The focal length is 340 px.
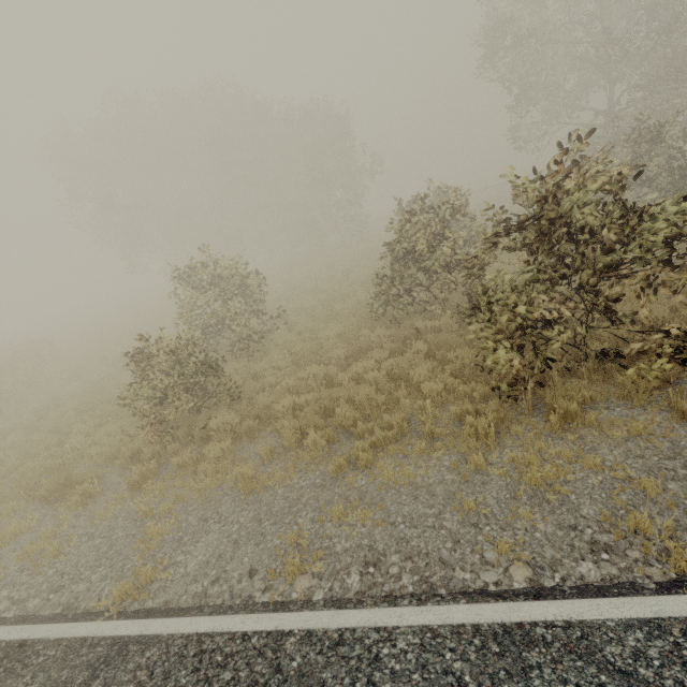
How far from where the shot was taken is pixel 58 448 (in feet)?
30.2

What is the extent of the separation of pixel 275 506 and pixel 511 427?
3783 millimetres

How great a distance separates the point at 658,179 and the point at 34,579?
1907 centimetres

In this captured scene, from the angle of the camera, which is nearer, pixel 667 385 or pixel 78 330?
pixel 667 385

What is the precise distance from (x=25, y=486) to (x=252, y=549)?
21.4ft

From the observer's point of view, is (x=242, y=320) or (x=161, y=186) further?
(x=161, y=186)

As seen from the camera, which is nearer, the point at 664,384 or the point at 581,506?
the point at 581,506

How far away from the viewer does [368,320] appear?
10.5 metres

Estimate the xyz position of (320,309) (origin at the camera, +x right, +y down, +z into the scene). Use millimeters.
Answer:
(-958, -1404, 14258)

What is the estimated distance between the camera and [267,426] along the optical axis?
767cm

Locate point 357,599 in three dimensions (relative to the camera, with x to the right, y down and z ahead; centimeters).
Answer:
(15, 268, 360)

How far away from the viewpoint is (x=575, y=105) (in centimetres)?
2361

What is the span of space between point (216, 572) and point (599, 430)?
216 inches

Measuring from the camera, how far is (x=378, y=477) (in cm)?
510

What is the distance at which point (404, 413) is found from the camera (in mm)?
5902

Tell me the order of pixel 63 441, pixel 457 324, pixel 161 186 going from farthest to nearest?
pixel 161 186
pixel 63 441
pixel 457 324

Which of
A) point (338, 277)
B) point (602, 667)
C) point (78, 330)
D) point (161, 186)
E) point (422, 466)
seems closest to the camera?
point (602, 667)

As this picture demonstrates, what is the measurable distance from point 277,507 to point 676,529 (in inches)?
185

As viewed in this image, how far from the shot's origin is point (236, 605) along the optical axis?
3918mm

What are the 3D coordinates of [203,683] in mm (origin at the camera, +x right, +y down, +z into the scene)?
(-1307, 3170, 3205)

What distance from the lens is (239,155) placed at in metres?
30.6

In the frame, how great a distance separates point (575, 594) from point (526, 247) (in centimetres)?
481

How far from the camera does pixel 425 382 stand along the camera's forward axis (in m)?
6.39
